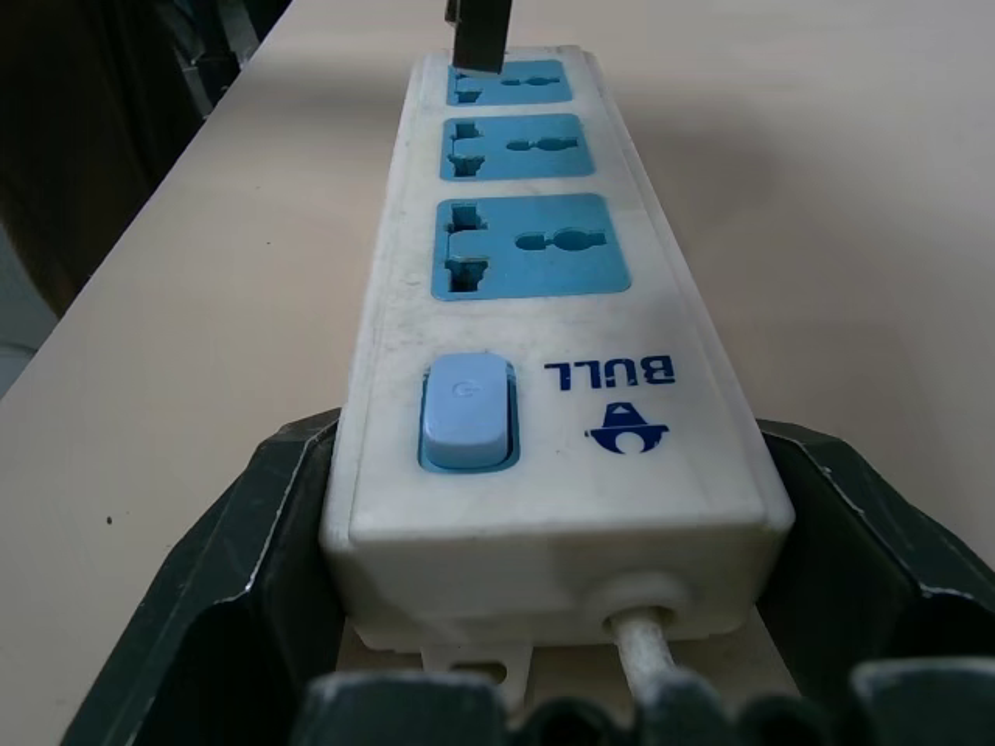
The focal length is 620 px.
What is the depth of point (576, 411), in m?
0.077
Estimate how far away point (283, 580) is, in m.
0.061
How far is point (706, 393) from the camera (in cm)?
7.8
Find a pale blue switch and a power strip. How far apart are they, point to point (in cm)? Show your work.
Pale blue switch: pixel (464, 415), depth ≈ 7.3 cm
Power strip: pixel (554, 467), depth ≈ 7.2 cm
Difference across the image ≈ 1.2 cm
Depth difference = 7.3 - 7.2 = 0.1 cm
Straight-line distance = √(difference across the image² + depth difference²) = √(1.2² + 0.1²) = 1.2 cm
